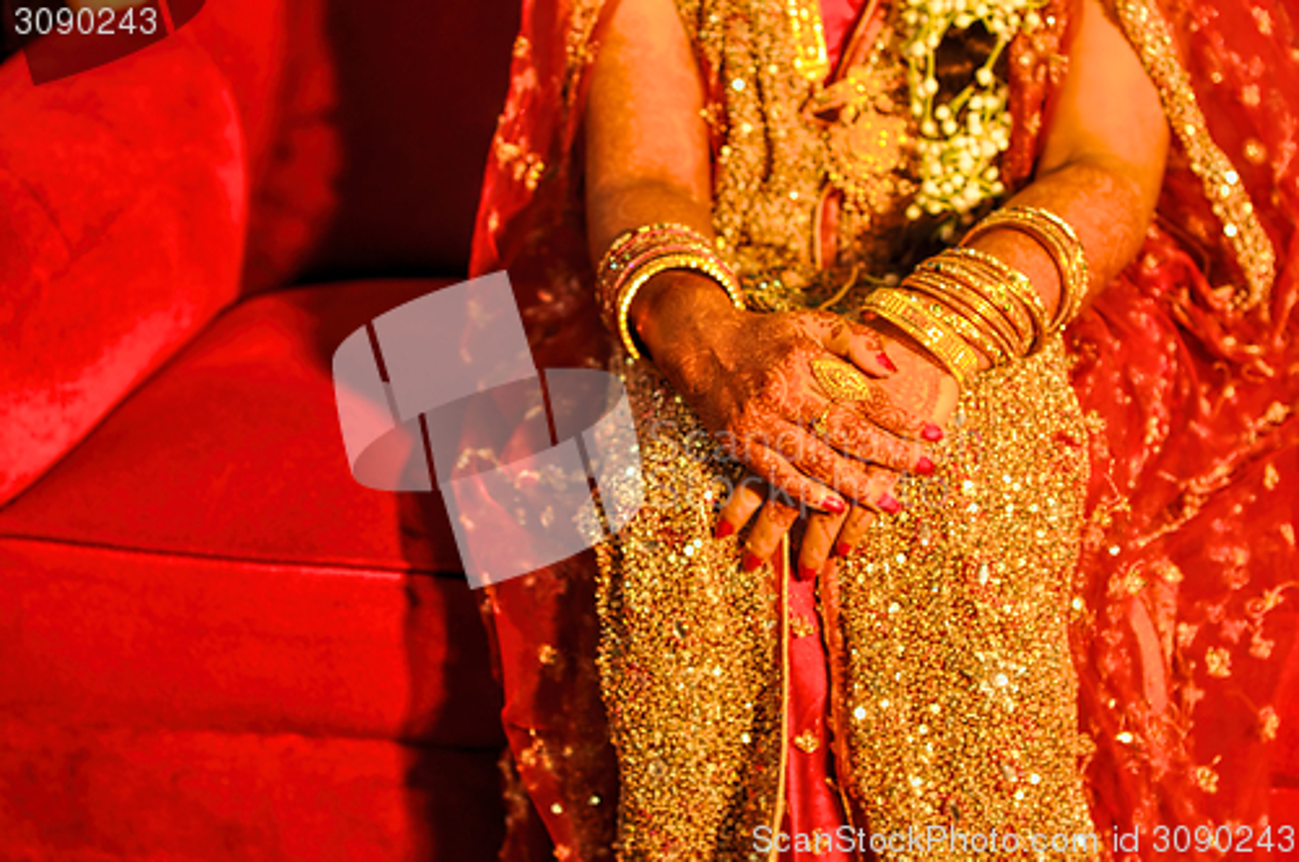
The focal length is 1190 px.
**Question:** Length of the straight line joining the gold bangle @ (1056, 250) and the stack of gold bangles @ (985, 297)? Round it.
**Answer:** 6cm

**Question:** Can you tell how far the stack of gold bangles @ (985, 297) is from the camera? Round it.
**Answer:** 61cm

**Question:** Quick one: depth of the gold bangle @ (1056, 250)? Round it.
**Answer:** 63cm

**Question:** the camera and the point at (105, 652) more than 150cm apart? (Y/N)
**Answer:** N

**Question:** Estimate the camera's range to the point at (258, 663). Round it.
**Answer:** 73cm

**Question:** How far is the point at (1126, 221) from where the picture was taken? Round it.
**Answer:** 67cm

